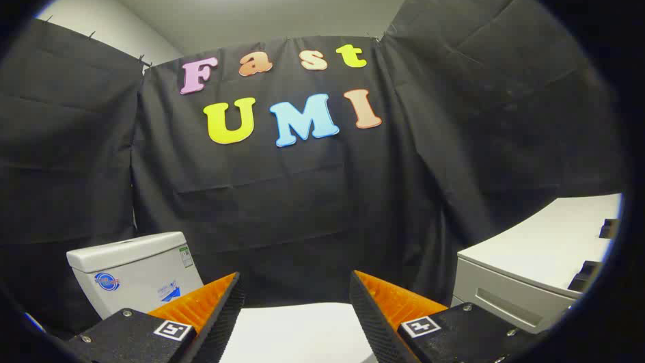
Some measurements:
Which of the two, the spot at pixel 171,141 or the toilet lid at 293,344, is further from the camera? The spot at pixel 171,141 sits farther back.
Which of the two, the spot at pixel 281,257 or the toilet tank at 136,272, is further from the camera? The spot at pixel 281,257 sits farther back.
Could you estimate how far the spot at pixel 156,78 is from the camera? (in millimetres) 1129 millimetres, roughly.
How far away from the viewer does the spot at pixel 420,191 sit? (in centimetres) The spot at pixel 420,191 sits about 115.5 centimetres away.
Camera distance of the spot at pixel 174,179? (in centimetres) 106.1 centimetres or so.
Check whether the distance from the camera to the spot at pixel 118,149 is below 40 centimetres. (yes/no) no
